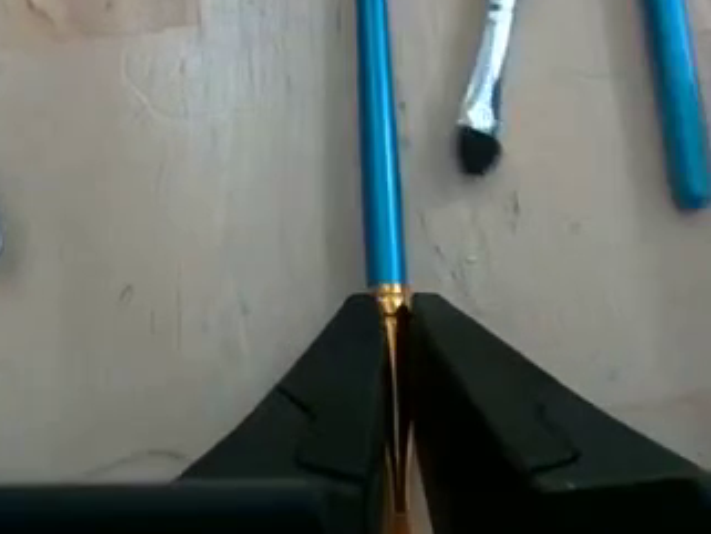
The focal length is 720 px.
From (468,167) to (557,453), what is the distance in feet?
0.226

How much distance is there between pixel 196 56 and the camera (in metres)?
0.132

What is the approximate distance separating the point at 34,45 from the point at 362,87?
63 mm

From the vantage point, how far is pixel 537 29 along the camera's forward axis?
135 mm

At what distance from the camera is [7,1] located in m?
0.136

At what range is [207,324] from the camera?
116mm

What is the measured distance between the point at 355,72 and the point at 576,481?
0.300 feet

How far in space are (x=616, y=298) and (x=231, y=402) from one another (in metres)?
0.064

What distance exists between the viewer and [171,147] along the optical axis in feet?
0.412

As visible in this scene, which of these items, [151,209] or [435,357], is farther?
[151,209]

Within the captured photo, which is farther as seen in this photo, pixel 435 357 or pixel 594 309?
pixel 594 309

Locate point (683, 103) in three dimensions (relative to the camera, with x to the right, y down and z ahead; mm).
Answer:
(57, -29, 126)

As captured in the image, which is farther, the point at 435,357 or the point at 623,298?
the point at 623,298

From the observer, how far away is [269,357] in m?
0.115

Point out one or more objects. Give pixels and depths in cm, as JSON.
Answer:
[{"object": "black brush", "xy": [495, 7], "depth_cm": 13.5}]

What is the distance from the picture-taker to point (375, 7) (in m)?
0.131

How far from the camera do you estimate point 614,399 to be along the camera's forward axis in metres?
0.114

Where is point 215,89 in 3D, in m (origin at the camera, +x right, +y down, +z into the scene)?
(-0.026, -0.032, 0.130)
